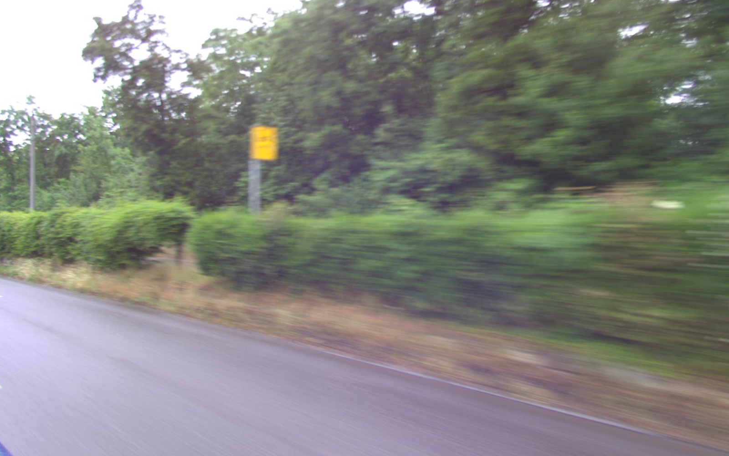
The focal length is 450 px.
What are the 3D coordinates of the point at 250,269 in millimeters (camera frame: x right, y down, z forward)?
(-2006, 719, 7985)

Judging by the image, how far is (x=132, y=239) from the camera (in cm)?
1061

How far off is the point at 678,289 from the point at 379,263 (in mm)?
3319

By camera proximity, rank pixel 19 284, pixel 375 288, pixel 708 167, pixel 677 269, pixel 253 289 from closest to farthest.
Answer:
pixel 677 269 < pixel 375 288 < pixel 253 289 < pixel 708 167 < pixel 19 284

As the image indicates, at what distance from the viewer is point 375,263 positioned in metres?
6.19

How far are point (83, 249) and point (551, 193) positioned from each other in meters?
13.0

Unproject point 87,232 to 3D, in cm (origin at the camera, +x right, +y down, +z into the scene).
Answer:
(-796, 12, 1286)

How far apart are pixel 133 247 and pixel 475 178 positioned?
28.9ft

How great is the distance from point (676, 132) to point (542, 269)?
8.22 metres

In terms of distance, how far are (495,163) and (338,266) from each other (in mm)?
6558

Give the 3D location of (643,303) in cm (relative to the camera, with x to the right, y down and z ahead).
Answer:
(251, 66, 416)

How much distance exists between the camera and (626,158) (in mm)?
11966

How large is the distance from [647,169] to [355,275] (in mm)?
8069

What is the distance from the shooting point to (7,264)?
20.0 m

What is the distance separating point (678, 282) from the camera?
4056mm

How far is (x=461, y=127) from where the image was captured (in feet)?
38.7

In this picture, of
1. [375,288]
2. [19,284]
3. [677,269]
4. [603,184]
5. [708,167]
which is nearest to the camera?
[677,269]

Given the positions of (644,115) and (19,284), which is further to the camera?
(19,284)

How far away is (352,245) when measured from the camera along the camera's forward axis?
6.42 meters

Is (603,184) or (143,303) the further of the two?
(603,184)

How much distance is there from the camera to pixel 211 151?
69.8 ft

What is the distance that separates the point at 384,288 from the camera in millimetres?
6204
